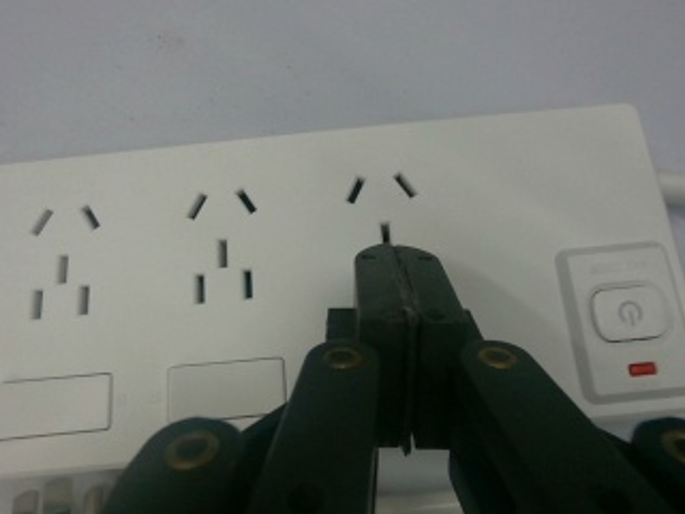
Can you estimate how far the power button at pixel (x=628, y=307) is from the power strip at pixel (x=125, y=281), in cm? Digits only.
13.1
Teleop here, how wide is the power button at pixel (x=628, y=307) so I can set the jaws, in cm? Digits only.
1.8
